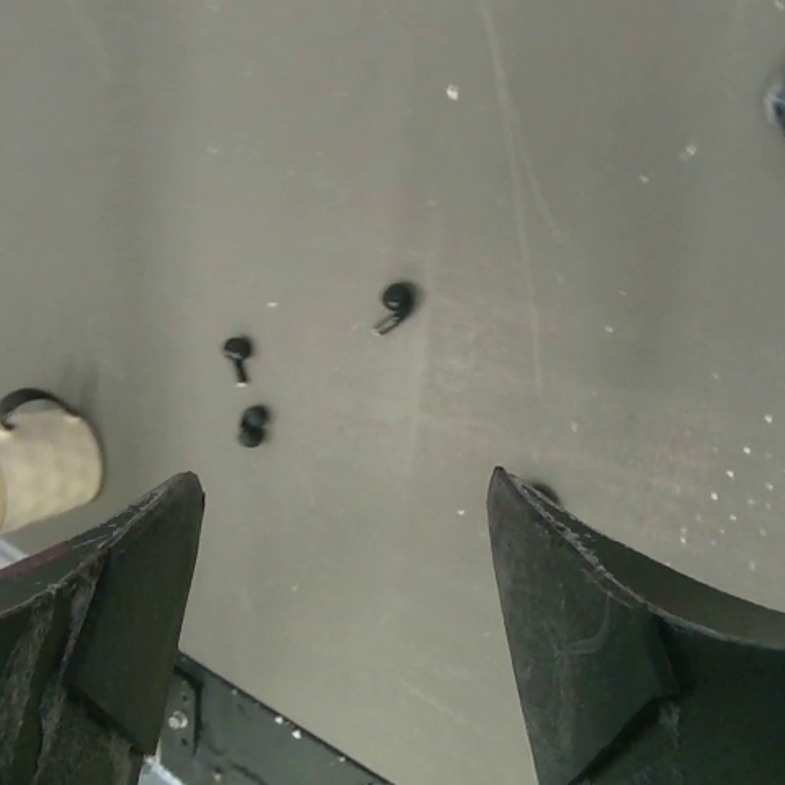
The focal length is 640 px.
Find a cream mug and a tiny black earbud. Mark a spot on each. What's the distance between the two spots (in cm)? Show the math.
Cream mug: pixel (25, 465), depth ≈ 47.3 cm
Tiny black earbud: pixel (399, 295), depth ≈ 33.6 cm
Difference in the image plane ≈ 28.9 cm
Depth difference = 47.3 - 33.6 = 13.7 cm
Straight-line distance = sqrt(difference in the image plane^2 + depth difference^2) = sqrt(28.9^2 + 13.7^2) = 32.0 cm
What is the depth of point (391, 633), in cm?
38.2
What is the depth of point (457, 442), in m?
0.337
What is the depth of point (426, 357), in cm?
34.0
